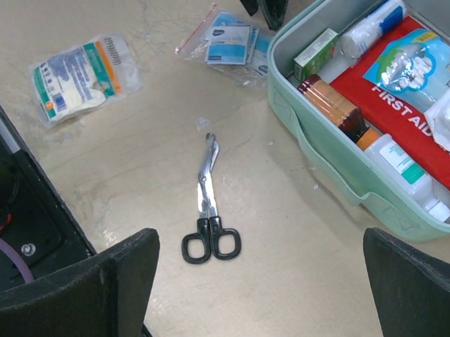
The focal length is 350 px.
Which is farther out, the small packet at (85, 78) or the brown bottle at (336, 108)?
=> The small packet, by depth.
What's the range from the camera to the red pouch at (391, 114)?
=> 37.7 cm from the camera.
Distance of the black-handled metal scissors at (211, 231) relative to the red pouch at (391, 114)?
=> 23.1 cm
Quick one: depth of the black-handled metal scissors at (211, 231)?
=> Close to 37.5 cm.
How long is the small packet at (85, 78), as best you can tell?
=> About 12.6 cm, I think.
